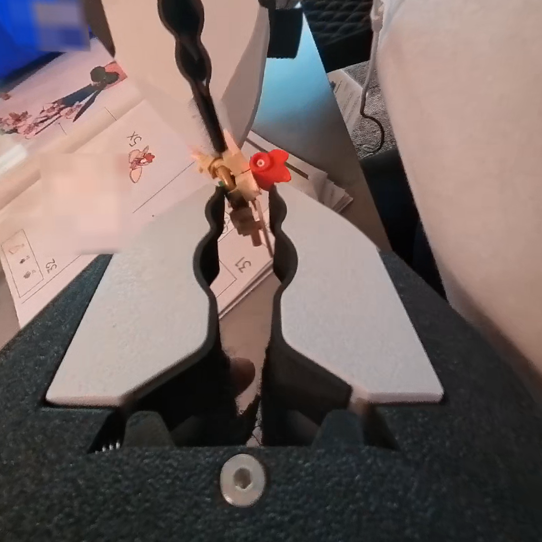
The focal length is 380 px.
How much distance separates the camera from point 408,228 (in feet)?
0.638

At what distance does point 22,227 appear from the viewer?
255 millimetres

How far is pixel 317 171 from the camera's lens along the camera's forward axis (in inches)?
7.90

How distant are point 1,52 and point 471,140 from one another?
46.9 cm

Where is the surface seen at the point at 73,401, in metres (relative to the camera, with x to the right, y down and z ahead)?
(-0.033, 0.021, 0.065)

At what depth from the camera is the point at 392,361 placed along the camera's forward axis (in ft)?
0.241

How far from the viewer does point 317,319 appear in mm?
80

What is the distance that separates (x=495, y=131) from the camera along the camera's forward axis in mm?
82

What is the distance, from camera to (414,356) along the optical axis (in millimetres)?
74

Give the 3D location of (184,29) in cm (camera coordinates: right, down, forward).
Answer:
(-3.7, -10.3, 14.6)

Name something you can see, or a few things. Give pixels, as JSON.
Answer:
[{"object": "open instruction booklet", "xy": [85, 148]}]

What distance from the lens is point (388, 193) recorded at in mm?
214

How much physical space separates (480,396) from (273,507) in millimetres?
39
